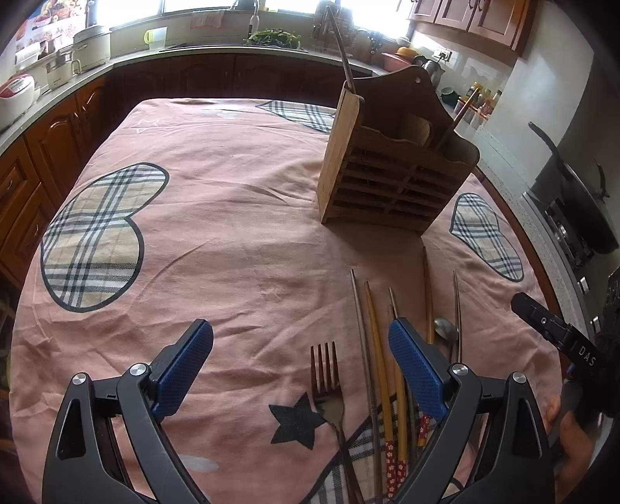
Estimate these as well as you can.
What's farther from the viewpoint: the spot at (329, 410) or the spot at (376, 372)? spot at (376, 372)
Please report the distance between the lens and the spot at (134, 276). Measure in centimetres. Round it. 17
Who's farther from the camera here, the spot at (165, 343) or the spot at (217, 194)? spot at (217, 194)
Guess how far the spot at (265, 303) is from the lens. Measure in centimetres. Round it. 19
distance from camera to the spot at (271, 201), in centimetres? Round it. 26
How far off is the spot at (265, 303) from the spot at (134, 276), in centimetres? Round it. 12
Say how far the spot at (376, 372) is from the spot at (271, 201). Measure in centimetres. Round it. 20
